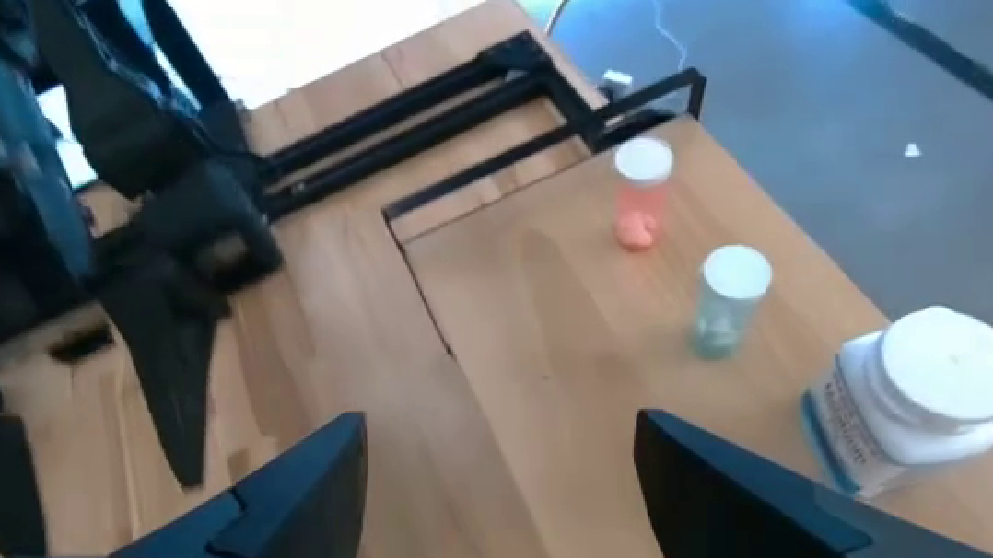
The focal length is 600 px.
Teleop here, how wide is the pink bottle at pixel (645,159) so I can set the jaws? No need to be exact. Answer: about 0.02 m
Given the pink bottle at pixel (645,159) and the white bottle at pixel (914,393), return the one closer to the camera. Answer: the white bottle
